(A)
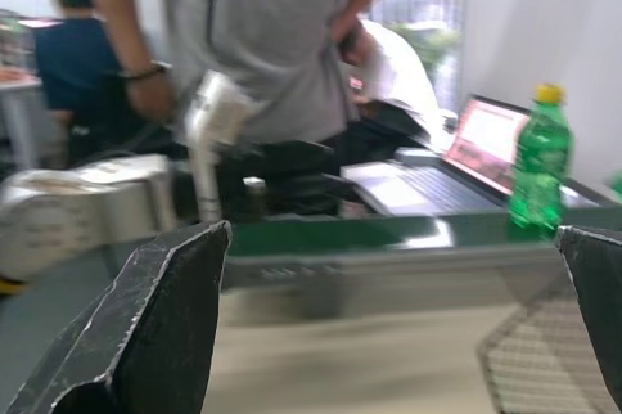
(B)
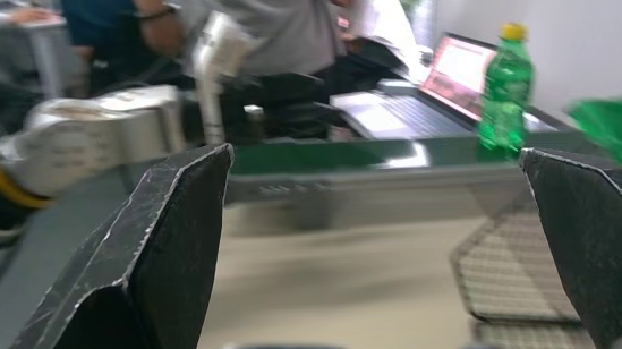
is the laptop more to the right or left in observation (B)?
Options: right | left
right
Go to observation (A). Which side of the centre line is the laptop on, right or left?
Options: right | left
right
